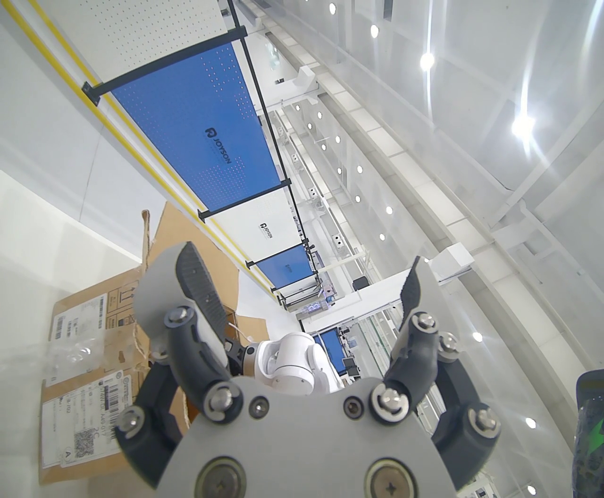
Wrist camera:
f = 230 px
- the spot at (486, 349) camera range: 4.8 m
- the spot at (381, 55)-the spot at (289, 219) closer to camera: the spot at (289, 219)
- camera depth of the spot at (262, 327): 0.7 m
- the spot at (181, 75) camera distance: 1.6 m
